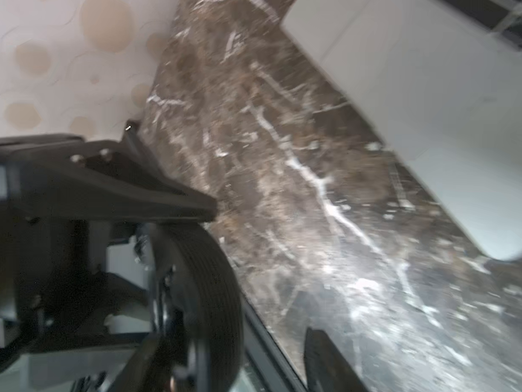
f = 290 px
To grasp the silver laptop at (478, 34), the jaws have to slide right.
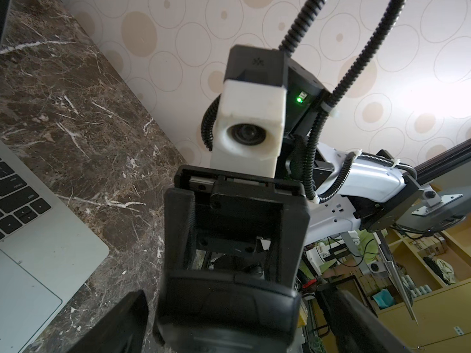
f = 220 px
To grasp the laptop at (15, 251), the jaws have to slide left.
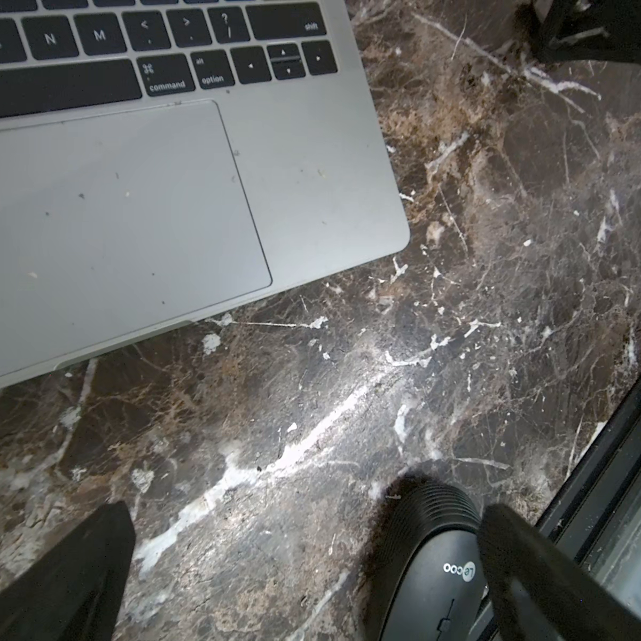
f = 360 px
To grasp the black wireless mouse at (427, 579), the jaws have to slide right.
